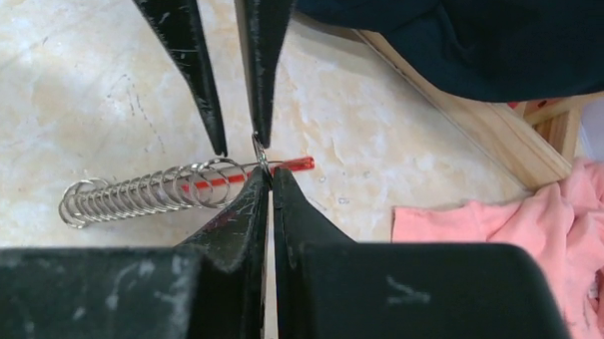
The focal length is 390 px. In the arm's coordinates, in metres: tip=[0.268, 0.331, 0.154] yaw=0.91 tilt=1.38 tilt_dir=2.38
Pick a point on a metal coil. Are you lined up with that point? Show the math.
Metal coil: at (92, 199)
Going straight down, the gripper lands at: (185, 243)
Error right in the image ≈ -0.062 m
Error up in the image ≈ 0.010 m
Image right, in the arm's axes = (cos(yaw), sin(yaw)) = (cos(0.91), sin(0.91)) = (0.614, 0.790)
Image up, in the arm's axes = (-sin(yaw), cos(yaw)) = (-0.790, 0.614)
Move = error right × image right + error up × image up = -0.062 × (0.614, 0.790) + 0.010 × (-0.790, 0.614) = (-0.046, -0.043) m
New position = tip + move = (0.268, 0.331) + (-0.046, -0.043) = (0.222, 0.288) m
Length of the move = √((-0.046)² + (-0.043)²) = 0.063 m
Lined up (within 0.02 m)? 0.063 ≥ 0.02, so no
